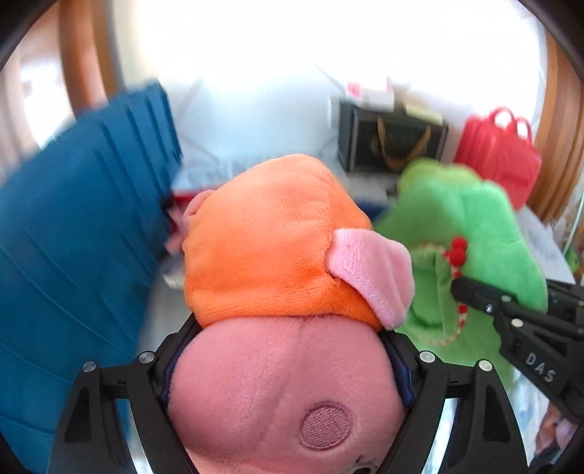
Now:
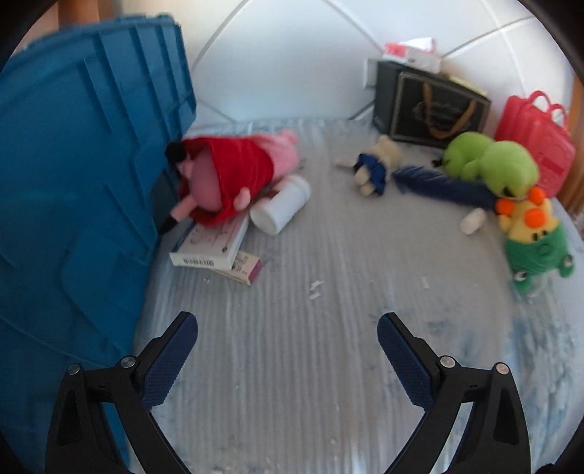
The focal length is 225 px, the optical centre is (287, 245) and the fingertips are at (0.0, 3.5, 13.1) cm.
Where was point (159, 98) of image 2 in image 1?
[152, 162]
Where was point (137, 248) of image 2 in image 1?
[143, 274]
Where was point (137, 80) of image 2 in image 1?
[136, 152]
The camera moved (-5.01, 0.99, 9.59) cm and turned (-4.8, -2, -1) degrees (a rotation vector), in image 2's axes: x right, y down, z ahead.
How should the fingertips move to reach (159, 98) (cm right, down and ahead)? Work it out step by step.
Same point in image 1: (152, 162)
Lens distortion: too large to triangulate
Depth by eye ≈ 18.5 cm
Right of the camera ≈ -14.6 cm
Down from the camera ≈ -16.7 cm
Offset = (right, down, depth) - fingertips = (-14.6, -16.7, 18.5) - (0.0, 3.5, 13.1) = (-14.6, -20.2, 5.4) cm
If I closed now, would that point be between the fingertips? no
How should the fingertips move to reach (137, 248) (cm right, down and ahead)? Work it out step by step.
Same point in image 1: (143, 274)
Lens distortion: too large to triangulate
Depth by eye ≈ 18.8 cm
Right of the camera ≈ -14.9 cm
Down from the camera ≈ 0.3 cm
Offset = (right, down, depth) - fingertips = (-14.9, 0.3, 18.8) - (0.0, 3.5, 13.1) = (-14.9, -3.2, 5.7) cm
If I closed now, would that point be between the fingertips? no
